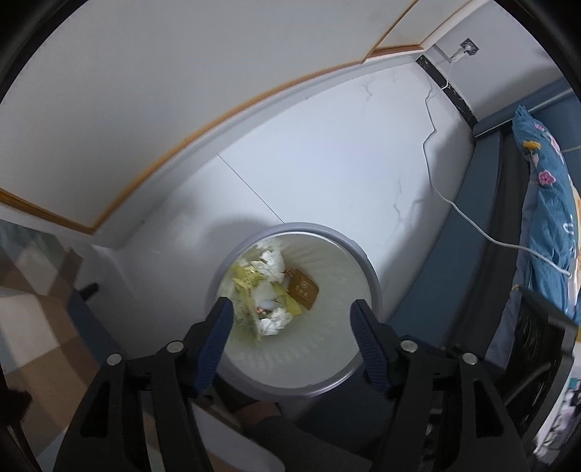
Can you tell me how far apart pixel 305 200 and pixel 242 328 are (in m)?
0.302

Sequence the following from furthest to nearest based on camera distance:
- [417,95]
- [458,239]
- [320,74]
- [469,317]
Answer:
[417,95] → [458,239] → [320,74] → [469,317]

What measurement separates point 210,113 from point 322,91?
421mm

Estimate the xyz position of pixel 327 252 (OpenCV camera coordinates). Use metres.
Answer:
(0.051, 0.006, 0.304)

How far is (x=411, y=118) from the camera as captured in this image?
0.654 meters

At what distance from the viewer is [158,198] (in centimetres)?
37.5

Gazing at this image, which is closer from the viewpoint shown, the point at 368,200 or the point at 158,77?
the point at 158,77

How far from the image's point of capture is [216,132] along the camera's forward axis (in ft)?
1.116

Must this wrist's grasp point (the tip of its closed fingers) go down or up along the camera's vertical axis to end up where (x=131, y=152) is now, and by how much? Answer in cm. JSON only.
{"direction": "up", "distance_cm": 15.9}

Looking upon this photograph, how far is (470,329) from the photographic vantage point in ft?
0.885

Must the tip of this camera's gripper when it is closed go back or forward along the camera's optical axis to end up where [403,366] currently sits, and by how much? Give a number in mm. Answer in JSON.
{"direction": "back", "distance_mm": 65}

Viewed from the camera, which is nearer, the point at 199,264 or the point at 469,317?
the point at 469,317

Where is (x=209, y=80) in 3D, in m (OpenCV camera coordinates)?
(-0.105, -0.218, 0.217)

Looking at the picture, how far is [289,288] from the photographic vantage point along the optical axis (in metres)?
0.422

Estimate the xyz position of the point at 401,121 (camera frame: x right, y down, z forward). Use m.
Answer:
(0.393, -0.446, 0.629)

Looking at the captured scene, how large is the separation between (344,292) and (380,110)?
64.4 centimetres

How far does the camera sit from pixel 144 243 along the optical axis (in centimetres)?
38.5

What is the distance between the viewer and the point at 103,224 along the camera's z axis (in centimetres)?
25.9

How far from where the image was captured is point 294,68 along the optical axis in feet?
1.067

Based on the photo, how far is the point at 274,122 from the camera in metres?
0.488

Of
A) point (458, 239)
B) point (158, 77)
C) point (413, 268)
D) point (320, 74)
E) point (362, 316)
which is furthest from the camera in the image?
point (413, 268)

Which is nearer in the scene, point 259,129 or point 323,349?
point 323,349

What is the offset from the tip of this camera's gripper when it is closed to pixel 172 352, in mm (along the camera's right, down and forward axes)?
(-43, 4, -62)

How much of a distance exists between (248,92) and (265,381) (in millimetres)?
427

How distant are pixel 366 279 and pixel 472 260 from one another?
0.319m

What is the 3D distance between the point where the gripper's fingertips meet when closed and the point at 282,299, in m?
0.303

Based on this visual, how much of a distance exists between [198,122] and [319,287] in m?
0.340
